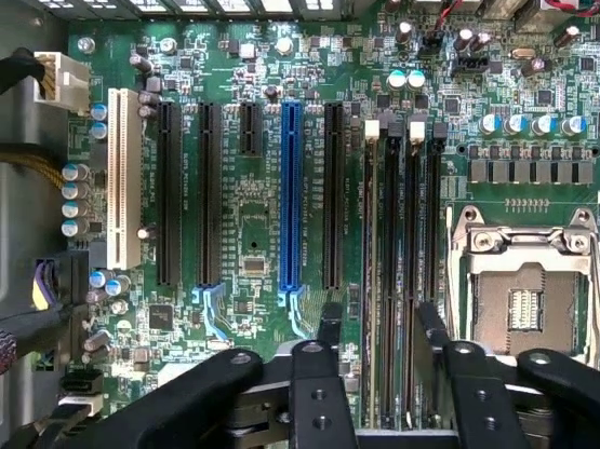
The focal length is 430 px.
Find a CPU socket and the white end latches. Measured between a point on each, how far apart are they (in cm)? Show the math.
CPU socket: pixel (524, 293), depth: about 20.7 cm
White end latches: pixel (372, 130), depth: about 19.2 cm
Gap in the image plane: about 10.8 cm
Depth gap = 20.7 - 19.2 = 1.5 cm
Straight-line distance = sqrt(gap in the image plane^2 + depth gap^2) = sqrt(10.8^2 + 1.5^2) = 10.9 cm
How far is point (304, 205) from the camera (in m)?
0.211
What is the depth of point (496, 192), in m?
0.209
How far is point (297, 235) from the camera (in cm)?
20.8
